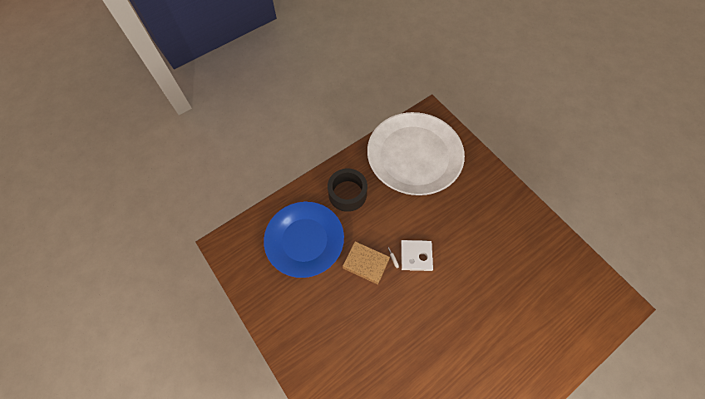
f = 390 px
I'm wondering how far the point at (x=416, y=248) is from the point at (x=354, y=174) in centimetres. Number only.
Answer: 24.2
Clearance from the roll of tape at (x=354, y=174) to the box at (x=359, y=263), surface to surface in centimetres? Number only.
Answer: 9.0
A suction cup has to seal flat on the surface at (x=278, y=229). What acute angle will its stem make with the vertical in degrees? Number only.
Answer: 19
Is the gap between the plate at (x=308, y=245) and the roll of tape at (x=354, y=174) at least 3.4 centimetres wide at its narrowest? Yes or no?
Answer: No.
